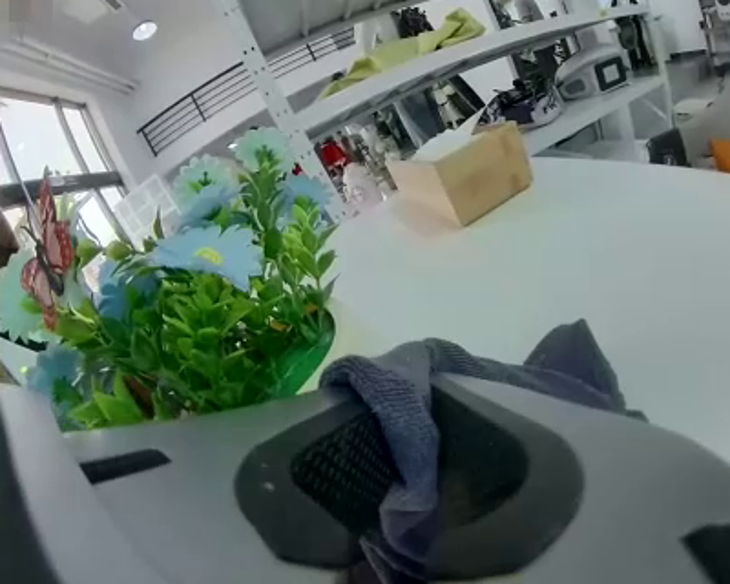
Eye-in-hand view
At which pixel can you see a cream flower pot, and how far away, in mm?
I can't see the cream flower pot here.
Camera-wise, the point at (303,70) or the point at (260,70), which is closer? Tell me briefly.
The point at (260,70).
